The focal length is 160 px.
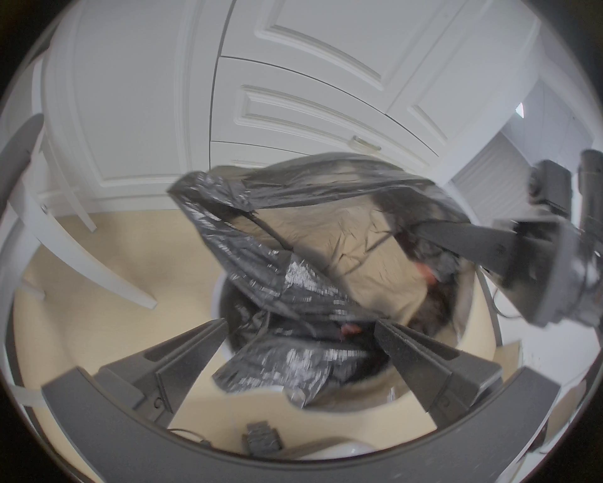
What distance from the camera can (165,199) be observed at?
0.413m

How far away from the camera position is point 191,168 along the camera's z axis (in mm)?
350

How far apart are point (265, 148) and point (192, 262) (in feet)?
1.220

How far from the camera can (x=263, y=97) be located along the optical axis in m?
0.254

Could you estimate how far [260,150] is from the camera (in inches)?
14.55

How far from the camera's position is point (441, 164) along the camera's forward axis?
53.0 cm

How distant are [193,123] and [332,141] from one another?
0.336 metres

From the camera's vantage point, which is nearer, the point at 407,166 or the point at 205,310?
the point at 205,310

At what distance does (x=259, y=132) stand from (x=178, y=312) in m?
0.483

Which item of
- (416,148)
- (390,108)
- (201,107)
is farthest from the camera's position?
(416,148)

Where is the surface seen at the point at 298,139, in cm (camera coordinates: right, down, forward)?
(-0.7, -25.5, 36.2)

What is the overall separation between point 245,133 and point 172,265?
40.0 cm

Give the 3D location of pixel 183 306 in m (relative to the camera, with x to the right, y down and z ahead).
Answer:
(-0.305, 0.167, 0.351)

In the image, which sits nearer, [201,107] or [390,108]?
[201,107]

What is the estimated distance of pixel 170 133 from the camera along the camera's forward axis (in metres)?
0.254

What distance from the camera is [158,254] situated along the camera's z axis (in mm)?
382

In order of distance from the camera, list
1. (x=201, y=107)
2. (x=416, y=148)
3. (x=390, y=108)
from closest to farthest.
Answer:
(x=201, y=107) → (x=390, y=108) → (x=416, y=148)

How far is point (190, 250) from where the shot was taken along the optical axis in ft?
1.408

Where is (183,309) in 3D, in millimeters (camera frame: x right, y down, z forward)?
(-305, 173, 347)

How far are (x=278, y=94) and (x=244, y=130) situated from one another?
10.9cm

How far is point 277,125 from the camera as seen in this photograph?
1.047 ft

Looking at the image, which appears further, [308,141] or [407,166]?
[407,166]

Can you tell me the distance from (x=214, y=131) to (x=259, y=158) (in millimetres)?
131
